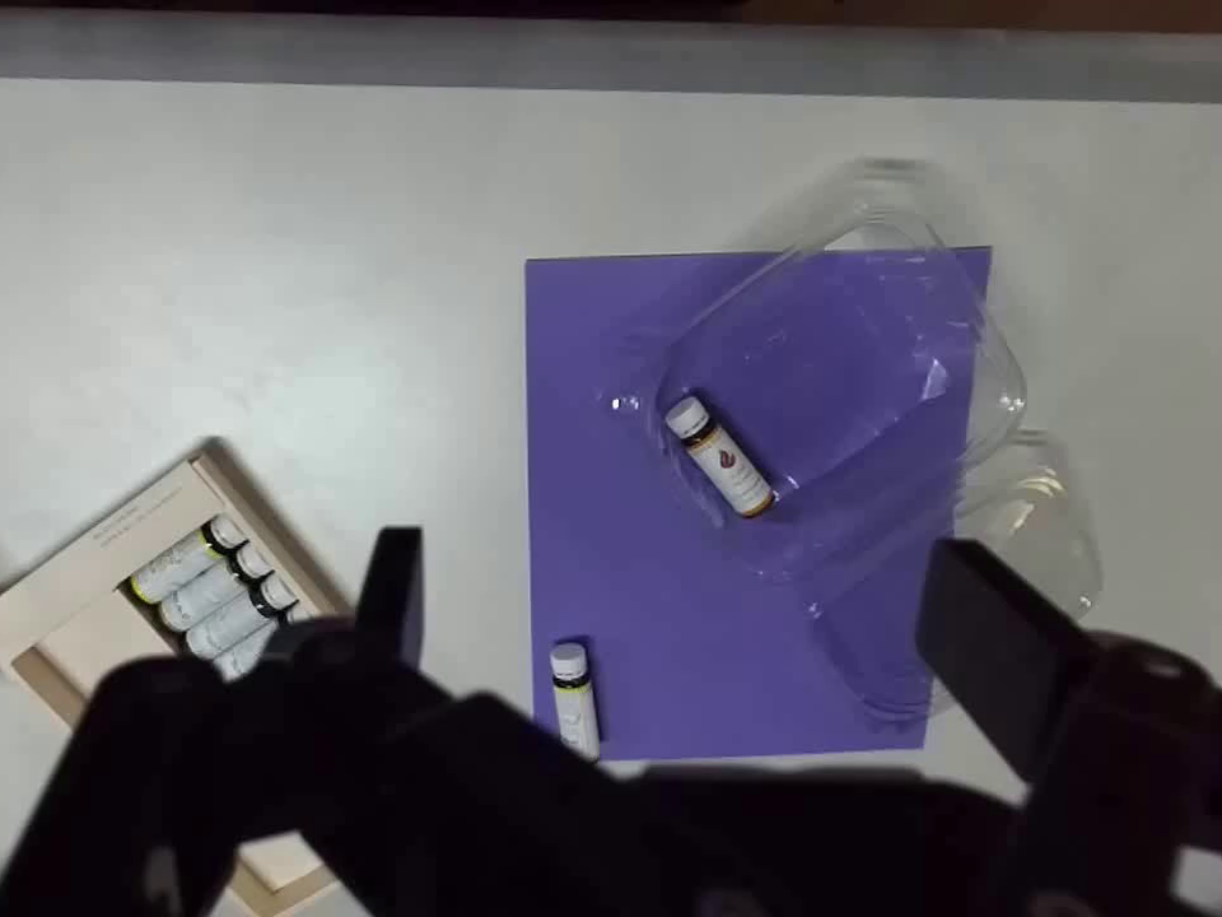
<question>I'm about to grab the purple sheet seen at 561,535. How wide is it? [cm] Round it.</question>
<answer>26 centimeters.</answer>
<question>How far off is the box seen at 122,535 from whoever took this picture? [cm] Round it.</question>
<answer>54 centimeters.</answer>
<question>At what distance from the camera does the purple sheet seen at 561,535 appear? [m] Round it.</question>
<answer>0.57 meters.</answer>
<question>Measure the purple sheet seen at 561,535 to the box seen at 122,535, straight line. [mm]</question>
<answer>258 millimeters.</answer>
